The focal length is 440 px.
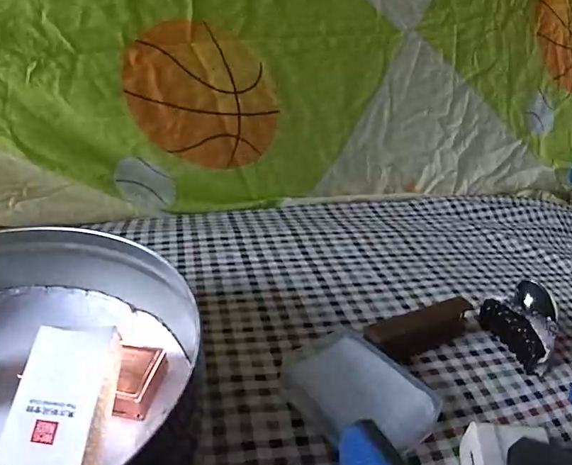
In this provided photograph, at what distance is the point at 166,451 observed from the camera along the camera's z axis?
11.9 centimetres

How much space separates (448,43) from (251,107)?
10.49 inches

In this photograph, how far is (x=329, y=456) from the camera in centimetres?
19.0

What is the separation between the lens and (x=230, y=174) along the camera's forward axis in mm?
463

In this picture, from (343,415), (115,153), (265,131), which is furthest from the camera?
(265,131)

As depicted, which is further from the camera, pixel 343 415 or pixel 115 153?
pixel 115 153

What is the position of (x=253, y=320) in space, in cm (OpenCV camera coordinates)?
(-2.2, 6.0, 29.4)

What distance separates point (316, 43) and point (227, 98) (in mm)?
113

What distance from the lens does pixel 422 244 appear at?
1.423 ft

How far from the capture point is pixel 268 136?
45.2cm

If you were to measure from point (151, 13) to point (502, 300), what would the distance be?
1.233ft

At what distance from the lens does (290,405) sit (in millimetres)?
221

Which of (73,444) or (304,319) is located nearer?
(73,444)

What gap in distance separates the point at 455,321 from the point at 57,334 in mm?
247

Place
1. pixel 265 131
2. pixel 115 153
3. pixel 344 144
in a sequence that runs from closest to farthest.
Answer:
pixel 115 153 < pixel 265 131 < pixel 344 144

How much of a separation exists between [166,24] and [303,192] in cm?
23.9

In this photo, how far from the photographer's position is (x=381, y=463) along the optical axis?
0.293 feet

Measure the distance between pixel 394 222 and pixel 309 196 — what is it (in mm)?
103

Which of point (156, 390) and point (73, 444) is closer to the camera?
point (73, 444)

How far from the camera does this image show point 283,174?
1.585 ft

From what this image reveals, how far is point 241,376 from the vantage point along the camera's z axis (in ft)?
0.784

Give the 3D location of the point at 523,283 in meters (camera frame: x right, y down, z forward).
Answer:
(0.182, 0.029, 0.291)

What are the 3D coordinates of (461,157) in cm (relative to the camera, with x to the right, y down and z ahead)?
(23.7, -10.5, 54.2)
